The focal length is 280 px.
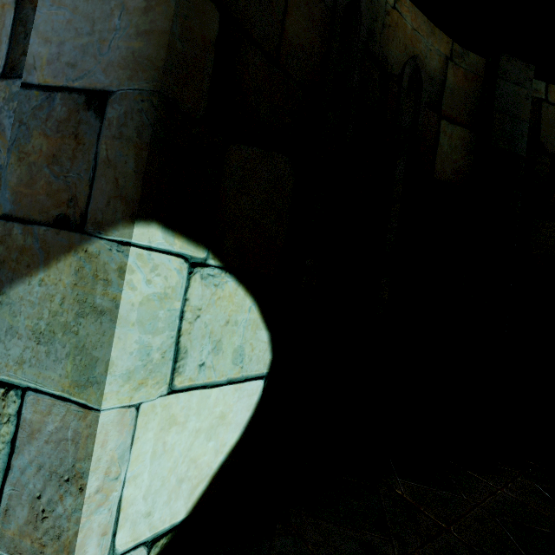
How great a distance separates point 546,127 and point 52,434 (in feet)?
16.3

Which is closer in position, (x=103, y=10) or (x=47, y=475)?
(x=47, y=475)

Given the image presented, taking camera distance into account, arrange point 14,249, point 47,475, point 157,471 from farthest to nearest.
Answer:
point 157,471 > point 14,249 > point 47,475

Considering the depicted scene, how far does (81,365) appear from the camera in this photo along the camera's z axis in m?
1.08

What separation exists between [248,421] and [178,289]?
939mm

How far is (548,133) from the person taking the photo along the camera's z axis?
3.13 m

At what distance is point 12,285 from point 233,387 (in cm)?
110

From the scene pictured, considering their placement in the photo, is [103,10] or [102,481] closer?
[102,481]

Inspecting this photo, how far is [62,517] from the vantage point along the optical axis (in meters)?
1.04

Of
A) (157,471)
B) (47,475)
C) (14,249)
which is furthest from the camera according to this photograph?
(157,471)

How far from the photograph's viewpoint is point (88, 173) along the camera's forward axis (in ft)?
3.72

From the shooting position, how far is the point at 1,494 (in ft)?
3.55

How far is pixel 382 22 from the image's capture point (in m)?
2.33

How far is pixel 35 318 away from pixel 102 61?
110 centimetres

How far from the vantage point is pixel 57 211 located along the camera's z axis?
3.75ft

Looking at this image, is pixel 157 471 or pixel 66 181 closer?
pixel 66 181

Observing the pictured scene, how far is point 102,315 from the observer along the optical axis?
3.54ft

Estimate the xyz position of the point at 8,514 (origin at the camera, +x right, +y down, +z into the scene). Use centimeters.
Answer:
(-104, 92, 107)

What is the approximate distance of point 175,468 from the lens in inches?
51.7

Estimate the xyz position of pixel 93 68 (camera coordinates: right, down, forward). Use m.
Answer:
(-0.78, -0.88, 1.17)

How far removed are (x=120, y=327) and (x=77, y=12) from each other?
137cm

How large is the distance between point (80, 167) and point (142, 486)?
137 centimetres

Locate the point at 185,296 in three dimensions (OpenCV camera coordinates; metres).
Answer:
(-0.43, 0.09, 1.28)
